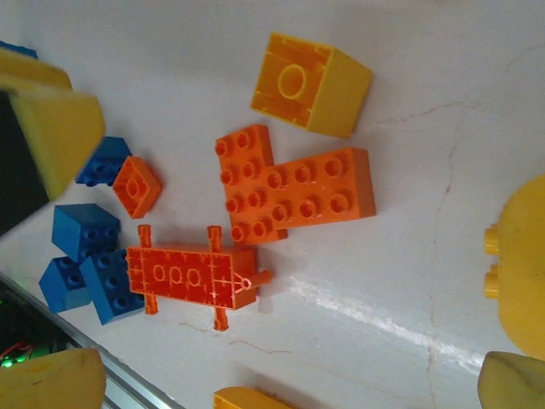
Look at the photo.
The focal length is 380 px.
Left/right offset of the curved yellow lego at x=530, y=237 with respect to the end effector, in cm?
right 8
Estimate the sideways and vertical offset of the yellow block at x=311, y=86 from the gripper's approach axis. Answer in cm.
right 1, then up 6
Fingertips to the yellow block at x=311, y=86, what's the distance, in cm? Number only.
11
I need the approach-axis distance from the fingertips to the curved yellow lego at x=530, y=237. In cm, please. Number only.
4
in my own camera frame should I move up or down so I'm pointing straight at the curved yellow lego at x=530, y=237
up
